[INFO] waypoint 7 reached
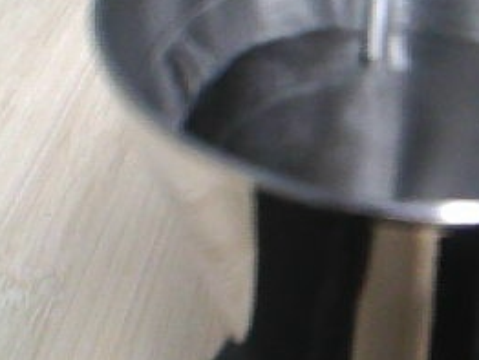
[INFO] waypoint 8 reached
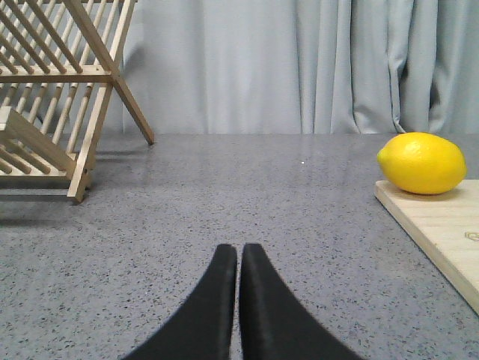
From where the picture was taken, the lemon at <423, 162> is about three hundred sixty-six millimetres away.
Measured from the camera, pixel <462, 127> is seven hundred seventy millimetres away.
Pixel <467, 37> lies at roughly six hundred ninety-two millimetres from the camera.
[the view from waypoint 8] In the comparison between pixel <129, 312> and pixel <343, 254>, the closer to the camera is pixel <129, 312>.
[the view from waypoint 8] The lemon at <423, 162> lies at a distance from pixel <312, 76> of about four hundred nine millimetres.
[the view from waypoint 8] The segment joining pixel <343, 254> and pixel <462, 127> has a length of six hundred one millimetres.
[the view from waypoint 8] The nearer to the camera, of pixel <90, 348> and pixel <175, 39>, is pixel <90, 348>.
